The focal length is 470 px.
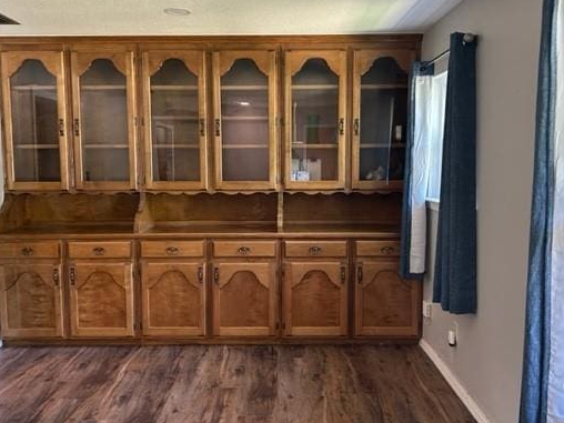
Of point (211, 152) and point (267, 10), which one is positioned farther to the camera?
point (211, 152)

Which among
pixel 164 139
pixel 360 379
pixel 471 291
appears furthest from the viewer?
pixel 164 139

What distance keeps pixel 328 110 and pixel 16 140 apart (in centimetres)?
245

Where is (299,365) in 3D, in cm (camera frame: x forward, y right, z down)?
(330, 12, 107)

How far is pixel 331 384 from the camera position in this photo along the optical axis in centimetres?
302

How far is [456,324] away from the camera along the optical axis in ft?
9.57

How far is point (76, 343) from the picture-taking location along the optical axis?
3632 mm

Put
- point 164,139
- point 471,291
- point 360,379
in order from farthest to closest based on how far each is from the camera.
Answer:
point 164,139, point 360,379, point 471,291

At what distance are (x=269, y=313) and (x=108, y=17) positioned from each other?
2.35 metres

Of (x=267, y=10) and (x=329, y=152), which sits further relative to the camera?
(x=329, y=152)

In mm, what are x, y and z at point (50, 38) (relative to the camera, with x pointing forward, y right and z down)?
(3512, -1753, -1311)

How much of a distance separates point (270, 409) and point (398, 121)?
2.28 metres

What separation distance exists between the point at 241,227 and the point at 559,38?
2632mm

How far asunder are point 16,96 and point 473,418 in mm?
3843

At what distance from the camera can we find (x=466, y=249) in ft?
8.45

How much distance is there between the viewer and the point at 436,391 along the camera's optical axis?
293cm

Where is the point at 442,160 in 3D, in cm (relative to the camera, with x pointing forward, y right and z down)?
(272, 92, -29)

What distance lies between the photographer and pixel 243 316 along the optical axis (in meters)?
3.60

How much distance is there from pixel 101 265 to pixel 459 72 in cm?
277

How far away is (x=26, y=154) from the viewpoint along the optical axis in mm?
3659

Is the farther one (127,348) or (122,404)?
(127,348)

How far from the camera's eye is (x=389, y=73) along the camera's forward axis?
3.63 meters

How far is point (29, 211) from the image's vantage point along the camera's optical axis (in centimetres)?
396
